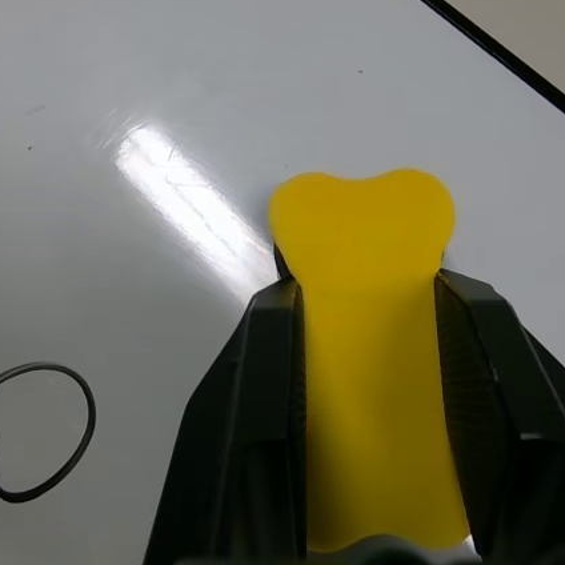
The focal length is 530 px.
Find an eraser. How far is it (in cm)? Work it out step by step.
Location: (363, 325)
Edge pixels: (360, 179), (376, 533)
Apparent size = sqrt((376 - 360)**2 + (533 - 179)**2) = 354 px
Physical size ~ 6.2 cm
Distance from the camera = focal length * physical size / apparent size = 530 * 6.2 / 354 = 9.3 cm
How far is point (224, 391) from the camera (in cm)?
6.7
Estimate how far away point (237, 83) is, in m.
0.134
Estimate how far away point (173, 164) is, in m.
0.126
